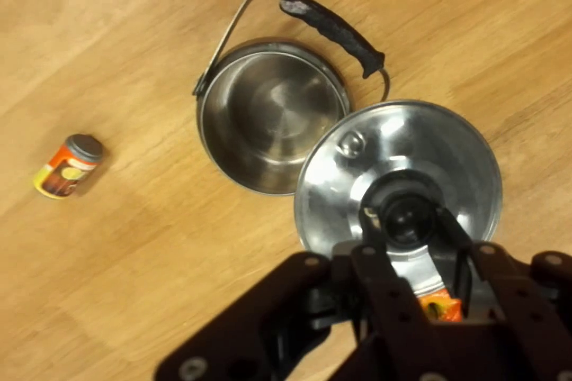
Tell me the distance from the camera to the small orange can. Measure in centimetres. About 31.2 centimetres.
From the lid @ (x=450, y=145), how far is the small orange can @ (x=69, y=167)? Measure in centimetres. About 30.0 centimetres.
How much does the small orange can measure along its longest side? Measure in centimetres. About 6.1 centimetres.
